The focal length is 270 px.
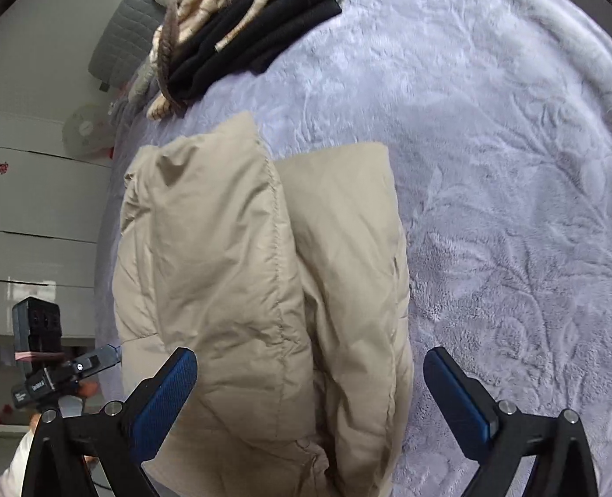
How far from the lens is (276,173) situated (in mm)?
127

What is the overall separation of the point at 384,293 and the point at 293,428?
75 millimetres

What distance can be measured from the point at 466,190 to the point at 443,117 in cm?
5.7

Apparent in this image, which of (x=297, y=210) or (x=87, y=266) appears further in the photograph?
(x=87, y=266)

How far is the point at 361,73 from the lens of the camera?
201 mm

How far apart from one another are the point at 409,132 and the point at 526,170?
0.09 metres

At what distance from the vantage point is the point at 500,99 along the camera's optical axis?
4.91 inches

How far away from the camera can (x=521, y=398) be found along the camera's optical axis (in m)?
0.09

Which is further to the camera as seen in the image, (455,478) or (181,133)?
(181,133)

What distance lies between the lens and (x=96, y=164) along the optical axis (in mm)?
1781

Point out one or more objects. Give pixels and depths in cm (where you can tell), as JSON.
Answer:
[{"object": "grey quilted headboard", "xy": [120, 40]}, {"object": "folded beige padded jacket", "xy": [251, 282], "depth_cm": 11.3}, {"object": "wide bed", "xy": [514, 193], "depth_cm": 12.0}]

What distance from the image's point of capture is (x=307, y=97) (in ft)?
0.80

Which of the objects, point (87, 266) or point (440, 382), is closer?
point (440, 382)

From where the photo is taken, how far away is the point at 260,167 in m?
0.12

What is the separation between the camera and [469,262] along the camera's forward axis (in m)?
0.14

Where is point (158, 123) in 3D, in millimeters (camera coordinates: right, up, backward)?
(-477, 422, -718)

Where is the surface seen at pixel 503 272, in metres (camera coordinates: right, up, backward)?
(0.110, -0.011, -0.120)

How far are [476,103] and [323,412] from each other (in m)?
0.21
